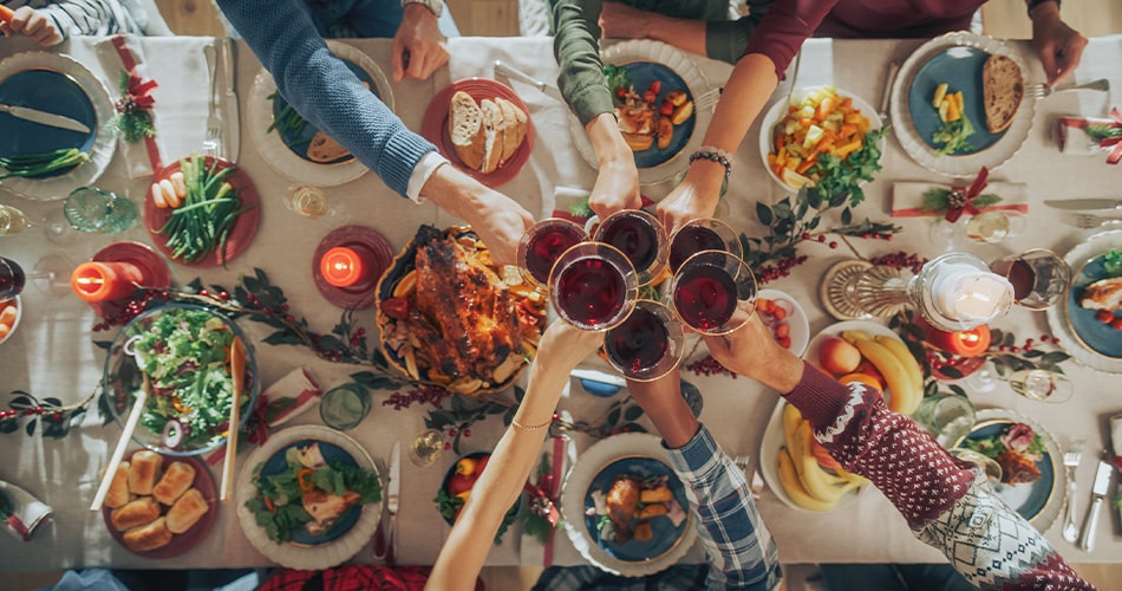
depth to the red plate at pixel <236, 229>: 1.36 m.
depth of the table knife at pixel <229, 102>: 1.36 m.
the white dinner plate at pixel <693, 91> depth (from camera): 1.36 m.
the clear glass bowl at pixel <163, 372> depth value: 1.29 m.
